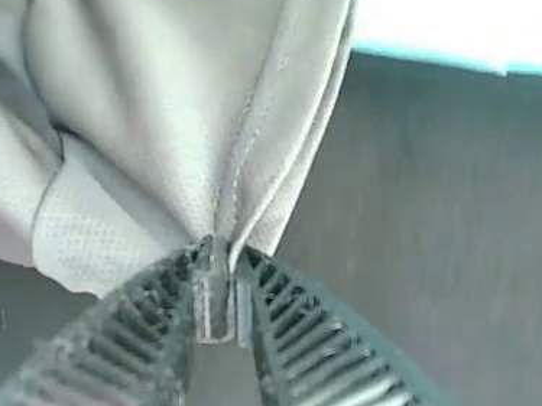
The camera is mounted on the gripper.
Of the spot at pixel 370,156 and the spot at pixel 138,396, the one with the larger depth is the spot at pixel 370,156.
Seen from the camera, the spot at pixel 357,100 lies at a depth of 247 mm.
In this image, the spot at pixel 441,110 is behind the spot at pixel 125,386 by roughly 157 mm.
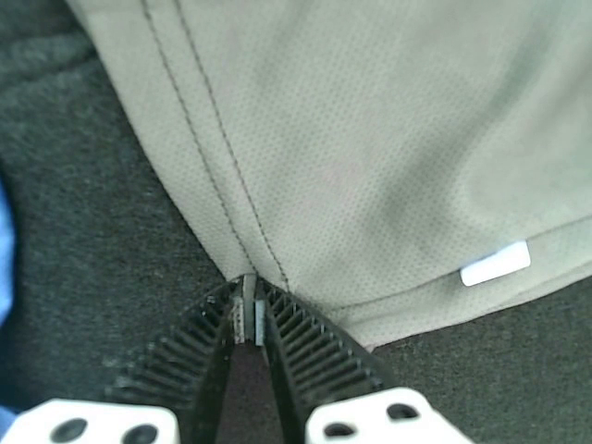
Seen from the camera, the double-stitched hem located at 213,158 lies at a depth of 149 mm.
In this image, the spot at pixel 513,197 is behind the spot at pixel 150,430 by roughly 80 mm.
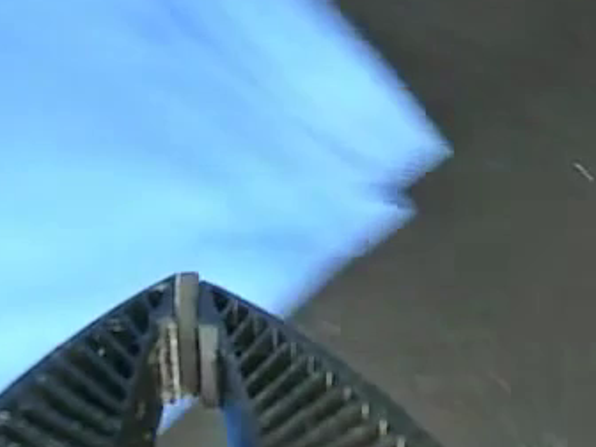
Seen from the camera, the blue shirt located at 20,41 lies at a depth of 162 mm.
